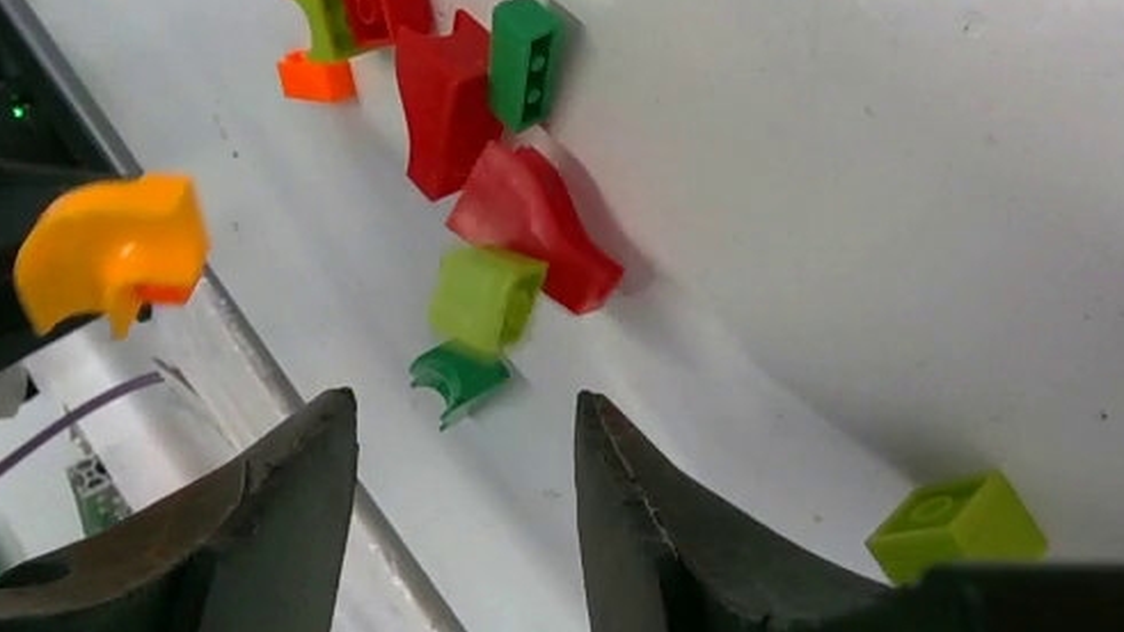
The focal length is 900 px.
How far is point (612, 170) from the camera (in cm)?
16.6
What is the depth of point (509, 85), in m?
0.165
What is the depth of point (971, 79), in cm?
11.1
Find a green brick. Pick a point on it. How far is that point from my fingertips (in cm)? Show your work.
Where the fingertips would meet: pixel (462, 411), depth ≈ 14.9 cm
Green brick: pixel (962, 520), depth ≈ 12.5 cm
Forward = object depth − fingertip depth = 12.5 − 14.9 = -2.4 cm
Right of the fingertips ≈ 7.1 cm
Down from the fingertips ≈ 1.2 cm
Distance = √(forward² + right² + down²) = √((-2.4)² + 7.1² + 1.2²) = 7.6 cm
